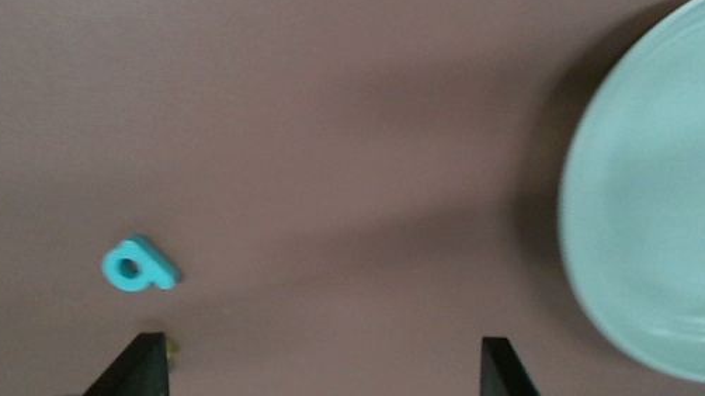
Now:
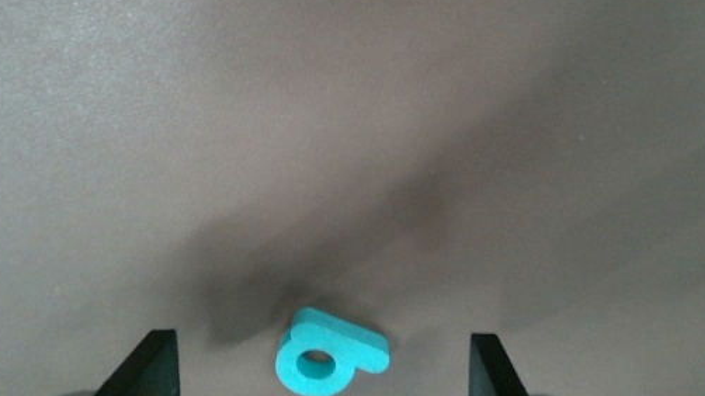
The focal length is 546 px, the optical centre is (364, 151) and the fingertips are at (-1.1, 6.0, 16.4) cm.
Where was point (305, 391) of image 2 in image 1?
[115, 281]
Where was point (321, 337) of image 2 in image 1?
[138, 254]
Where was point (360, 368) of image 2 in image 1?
[154, 282]
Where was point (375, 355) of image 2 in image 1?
[166, 279]
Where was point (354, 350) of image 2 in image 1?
[154, 270]
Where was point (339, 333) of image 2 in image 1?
[149, 256]
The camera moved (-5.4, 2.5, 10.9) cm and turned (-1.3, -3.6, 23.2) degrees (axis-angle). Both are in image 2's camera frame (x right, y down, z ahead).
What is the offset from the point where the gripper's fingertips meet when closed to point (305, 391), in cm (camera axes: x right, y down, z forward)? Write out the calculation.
Same point in image 1: (115, 281)
Lens distortion: small
With the camera's turn undone = (115, 281) rotated by (1.3, 3.6, -23.2) degrees = (222, 344)
Shift in x = 222 - 305 = -83 px
Pixels from centre = 222 - 364 = -142 px
Depth = (focal length · move right - pixels from centre · move ahead) / shift = (546 · (-5.4) - (-142) · 10.9) / (-83) = (-2948.4 - (-1547.8)) / (-83) = -1400.6 / (-83) = 16.9 cm
Right of the camera = (x - centre x) · depth / focal length = (305 - 364) · 16.9 / 546 = -1.8 cm
Down from the camera = (y - centre y) · depth / focal length = (391 - 151) · 16.9 / 546 = 7.4 cm
Offset = (right, down, depth) - fingertips = (-1.8, 7.4, 16.9) - (-1.1, 6.0, 16.4) = (-0.7, 1.4, 0.5) cm
Between the fingers? maybe
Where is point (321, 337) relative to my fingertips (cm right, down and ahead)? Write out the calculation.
Same point in image 1: (138, 254)
Lens distortion: small
With the camera's turn undone = (138, 254) rotated by (1.3, 3.6, -23.2) degrees = (232, 311)
Shift in x = 232 - 321 = -89 px
Pixels from centre = 232 - 364 = -132 px
Depth = (focal length · move right - pixels from centre · move ahead) / shift = (546 · (-5.4) - (-132) · 10.9) / (-89) = (-2948.4 - (-1438.8)) / (-89) = -1509.6 / (-89) = 17.0 cm
Right of the camera = (x - centre x) · depth / focal length = (321 - 364) · 17.0 / 546 = -1.3 cm
Down from the camera = (y - centre y) · depth / focal length = (337 - 151) · 17.0 / 546 = 5.8 cm
Offset = (right, down, depth) - fingertips = (-1.3, 5.8, 17.0) - (-1.1, 6.0, 16.4) = (-0.2, -0.2, 0.6) cm
Between the fingers? maybe
